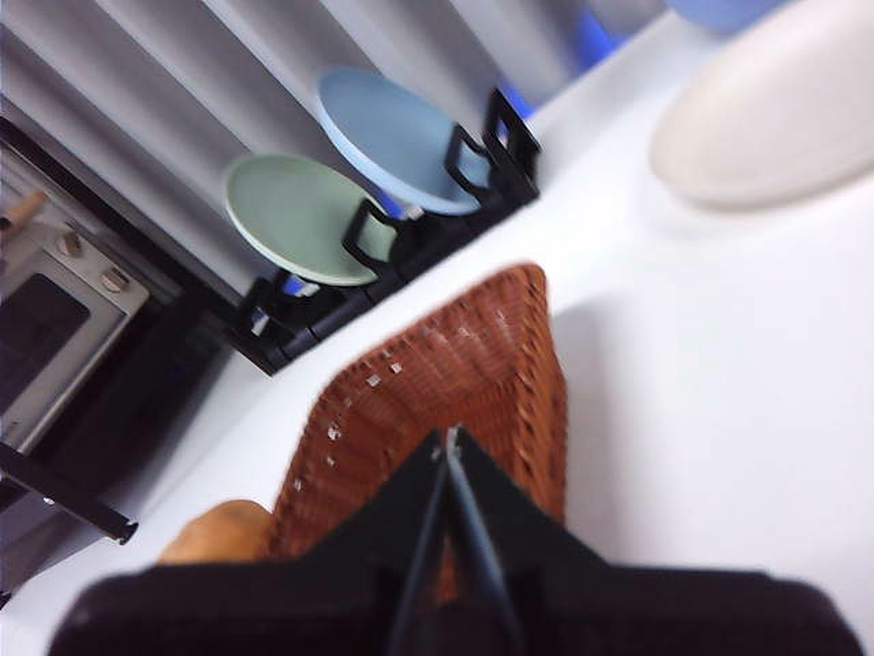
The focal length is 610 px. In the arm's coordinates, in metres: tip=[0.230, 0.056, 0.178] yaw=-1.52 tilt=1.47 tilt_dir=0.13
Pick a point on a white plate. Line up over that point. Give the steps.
White plate: at (772, 115)
Going straight down, the gripper lands: below the image
Gap right in the image ≈ 0.178 m
Gap up in the image ≈ 0.331 m
Image right, in the arm's axes = (cos(yaw), sin(yaw)) = (cos(-1.52), sin(-1.52)) = (0.051, -0.999)
Image up, in the arm's axes = (-sin(yaw), cos(yaw)) = (0.999, 0.051)
Move = gap right · image right + gap up · image up = 0.178 · (0.051, -0.999) + 0.331 · (0.999, 0.051) = (0.340, -0.161) m
Goal = tip + move = (0.230, 0.056) + (0.340, -0.161) = (0.570, -0.105) m
Length of the move = √(0.340² + (-0.161)²) = 0.376 m
Lined up before the move (within 0.02 m)? 0.376 ≥ 0.02, so no
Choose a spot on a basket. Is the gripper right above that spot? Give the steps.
Basket: at (437, 397)
Going straight down, the gripper lands: below the image
Gap right in the image ≈ -0.106 m
Gap up in the image ≈ 0.263 m
Image right, in the arm's axes = (cos(yaw), sin(yaw)) = (cos(-1.52), sin(-1.52)) = (0.051, -0.999)
Image up, in the arm's axes = (-sin(yaw), cos(yaw)) = (0.999, 0.051)
Move = gap right · image right + gap up · image up = -0.106 · (0.051, -0.999) + 0.263 · (0.999, 0.051) = (0.257, 0.119) m
Goal = tip + move = (0.230, 0.056) + (0.257, 0.119) = (0.487, 0.175) m
Length of the move = √(0.257² + 0.119²) = 0.283 m
Lined up (within 0.02 m)? 0.283 ≥ 0.02, so no
